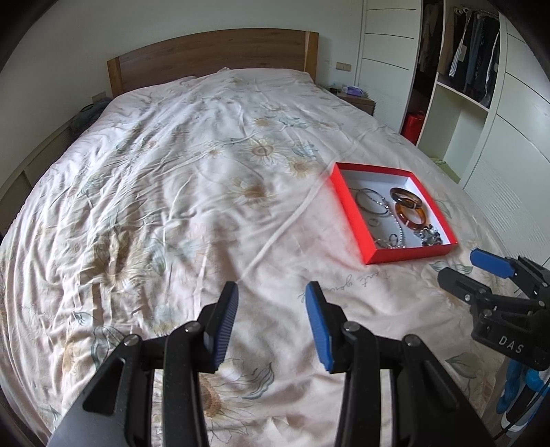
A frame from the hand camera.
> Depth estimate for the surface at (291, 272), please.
about 278mm
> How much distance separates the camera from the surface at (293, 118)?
about 648mm
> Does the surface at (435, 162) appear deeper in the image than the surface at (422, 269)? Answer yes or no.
yes
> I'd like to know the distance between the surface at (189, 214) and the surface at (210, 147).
about 229mm
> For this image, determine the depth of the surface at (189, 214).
about 338mm
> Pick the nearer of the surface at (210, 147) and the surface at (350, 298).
the surface at (350, 298)
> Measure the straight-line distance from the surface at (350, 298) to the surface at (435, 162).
about 1813mm
